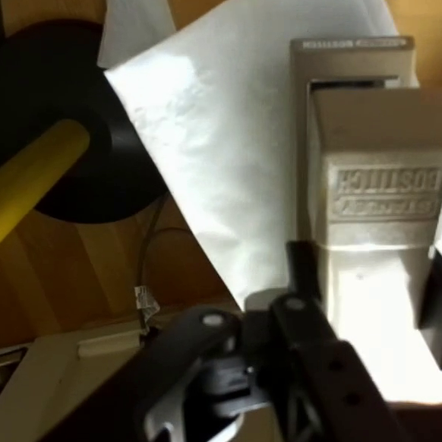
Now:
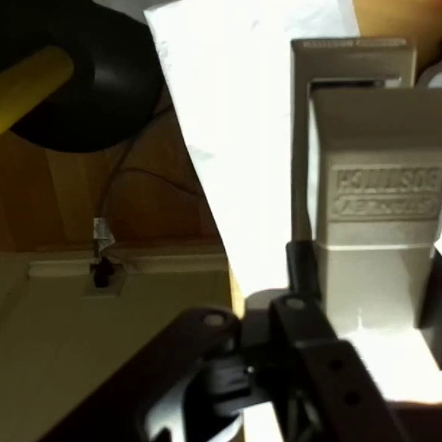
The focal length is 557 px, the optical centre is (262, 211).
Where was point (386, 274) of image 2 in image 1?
moved
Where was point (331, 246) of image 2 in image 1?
moved
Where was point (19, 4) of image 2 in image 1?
[25, 83]
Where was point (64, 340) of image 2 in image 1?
hidden
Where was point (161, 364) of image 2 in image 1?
on the gripper
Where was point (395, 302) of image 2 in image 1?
moved
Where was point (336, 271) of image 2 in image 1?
moved
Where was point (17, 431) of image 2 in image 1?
out of view
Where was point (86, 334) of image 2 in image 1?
hidden
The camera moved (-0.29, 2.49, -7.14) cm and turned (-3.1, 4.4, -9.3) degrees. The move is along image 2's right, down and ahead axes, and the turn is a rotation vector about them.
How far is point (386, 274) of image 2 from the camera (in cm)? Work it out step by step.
Match in image 1: it moved, so can't triangulate
Estimated depth: about 14.4 cm
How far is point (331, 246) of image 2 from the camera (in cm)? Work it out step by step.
Match in image 1: it moved, so can't triangulate
Estimated depth: about 13.8 cm
